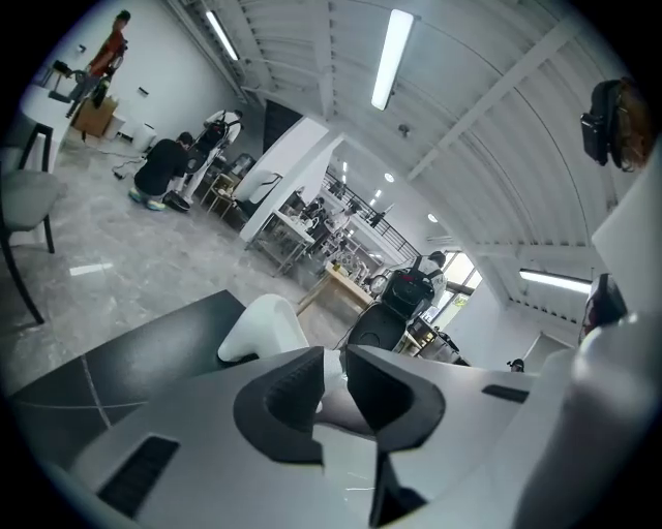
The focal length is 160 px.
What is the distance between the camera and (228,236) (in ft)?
7.107

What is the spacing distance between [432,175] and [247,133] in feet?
16.366

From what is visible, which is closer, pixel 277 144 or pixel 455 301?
pixel 277 144

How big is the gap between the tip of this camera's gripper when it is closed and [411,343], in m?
1.853

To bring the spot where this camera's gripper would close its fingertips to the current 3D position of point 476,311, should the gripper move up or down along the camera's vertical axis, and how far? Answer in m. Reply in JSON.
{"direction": "down", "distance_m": 1.163}

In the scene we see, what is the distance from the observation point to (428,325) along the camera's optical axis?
3281mm

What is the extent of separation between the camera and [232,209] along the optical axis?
8.244 ft

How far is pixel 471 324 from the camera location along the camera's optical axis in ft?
10.555

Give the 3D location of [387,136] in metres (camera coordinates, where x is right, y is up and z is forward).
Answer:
(0.871, 2.102, 2.006)

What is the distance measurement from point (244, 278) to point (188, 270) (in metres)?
0.646

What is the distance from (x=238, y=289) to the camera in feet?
4.757

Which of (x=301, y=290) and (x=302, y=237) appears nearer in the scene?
(x=302, y=237)

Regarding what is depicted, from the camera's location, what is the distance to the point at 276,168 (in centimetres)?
295.3

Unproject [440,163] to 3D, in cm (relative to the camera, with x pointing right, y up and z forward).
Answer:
(153.4, 149.0, 173.9)

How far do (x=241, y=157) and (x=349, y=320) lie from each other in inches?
187.35

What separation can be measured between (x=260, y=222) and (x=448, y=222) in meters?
3.322

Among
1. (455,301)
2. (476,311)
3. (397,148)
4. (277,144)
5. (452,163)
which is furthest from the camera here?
(455,301)

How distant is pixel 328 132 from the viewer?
2.267m

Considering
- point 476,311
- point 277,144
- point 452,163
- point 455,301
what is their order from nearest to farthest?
point 452,163 → point 277,144 → point 476,311 → point 455,301

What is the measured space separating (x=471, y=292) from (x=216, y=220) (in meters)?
6.838

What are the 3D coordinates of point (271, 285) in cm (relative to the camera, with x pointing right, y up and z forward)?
(-82.7, -24.9, 201.3)

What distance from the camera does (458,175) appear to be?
1.644 m

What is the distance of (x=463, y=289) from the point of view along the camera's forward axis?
4356 mm

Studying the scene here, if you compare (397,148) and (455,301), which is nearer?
(397,148)

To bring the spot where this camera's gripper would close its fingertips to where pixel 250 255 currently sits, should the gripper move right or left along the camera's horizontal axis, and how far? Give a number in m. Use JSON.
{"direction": "left", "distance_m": 1.281}

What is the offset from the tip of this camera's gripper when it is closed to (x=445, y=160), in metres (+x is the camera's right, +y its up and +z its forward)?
(1.535, 1.526, 1.518)

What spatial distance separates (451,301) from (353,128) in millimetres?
5852
